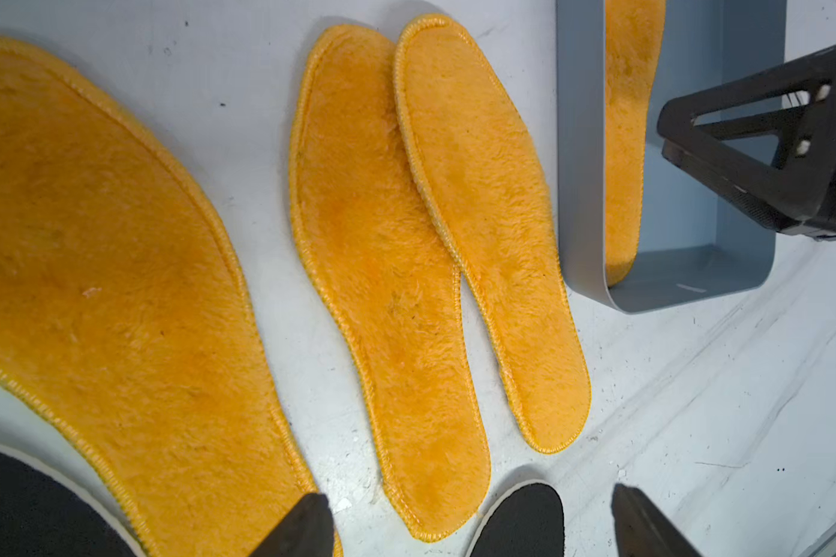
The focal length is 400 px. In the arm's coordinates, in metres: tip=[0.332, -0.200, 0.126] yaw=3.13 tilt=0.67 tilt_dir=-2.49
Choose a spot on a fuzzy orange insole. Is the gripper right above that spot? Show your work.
Fuzzy orange insole: pixel (60, 232)
Going straight down, the gripper lands at: (332, 375)
Error right in the image ~ -0.089 m
Error up in the image ~ 0.062 m
Image right, in the arm's axes = (cos(yaw), sin(yaw)) = (cos(3.13), sin(3.13)) = (-1.000, 0.012)
Image up, in the arm's axes = (-sin(yaw), cos(yaw)) = (-0.012, -1.000)
Move = error right * image right + error up * image up = -0.089 * (-1.000, 0.012) + 0.062 * (-0.012, -1.000) = (0.088, -0.063) m
Goal = tip + move = (0.332, -0.200) + (0.088, -0.063) = (0.420, -0.263) m
Distance to move = sqrt(0.088**2 + (-0.063)**2) = 0.108 m
Lined up (within 0.02 m)? 0.108 >= 0.02, so no
